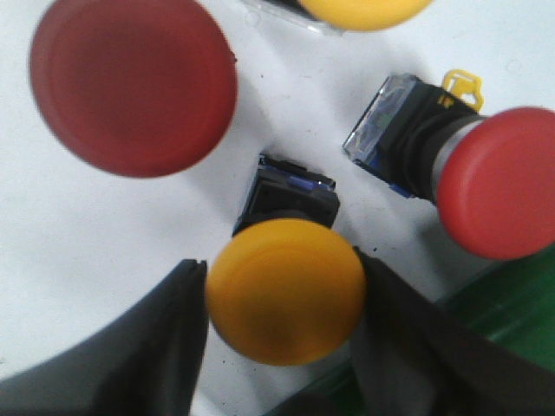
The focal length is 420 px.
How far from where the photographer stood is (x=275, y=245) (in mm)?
104

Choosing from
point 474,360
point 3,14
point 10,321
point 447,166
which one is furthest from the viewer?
point 10,321

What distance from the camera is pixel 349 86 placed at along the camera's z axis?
0.540ft

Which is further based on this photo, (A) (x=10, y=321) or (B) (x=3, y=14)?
(A) (x=10, y=321)

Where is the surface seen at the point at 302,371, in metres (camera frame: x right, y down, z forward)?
(0.011, 0.086, 0.201)

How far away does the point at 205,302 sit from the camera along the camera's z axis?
11.5cm

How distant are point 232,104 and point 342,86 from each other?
0.087 m

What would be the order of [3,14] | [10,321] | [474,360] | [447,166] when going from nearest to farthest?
1. [474,360]
2. [447,166]
3. [3,14]
4. [10,321]

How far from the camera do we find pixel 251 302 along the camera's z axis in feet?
0.342

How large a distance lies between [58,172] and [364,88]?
4.69 inches

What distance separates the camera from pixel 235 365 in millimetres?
195

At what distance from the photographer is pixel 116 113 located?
0.082 meters

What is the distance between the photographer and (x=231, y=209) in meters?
0.173

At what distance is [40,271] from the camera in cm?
16.8

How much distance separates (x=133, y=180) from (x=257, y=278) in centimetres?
8.1

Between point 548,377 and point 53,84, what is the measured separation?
9.7cm

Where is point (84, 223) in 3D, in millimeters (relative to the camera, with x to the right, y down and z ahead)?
(-74, 13, 165)

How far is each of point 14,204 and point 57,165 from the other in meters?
0.022

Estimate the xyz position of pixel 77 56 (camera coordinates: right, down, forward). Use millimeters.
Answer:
(-36, -24, 78)

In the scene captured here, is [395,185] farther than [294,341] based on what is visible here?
Yes

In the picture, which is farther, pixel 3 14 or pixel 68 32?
pixel 3 14

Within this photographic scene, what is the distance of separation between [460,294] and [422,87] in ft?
0.215

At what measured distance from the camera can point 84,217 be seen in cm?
16.4
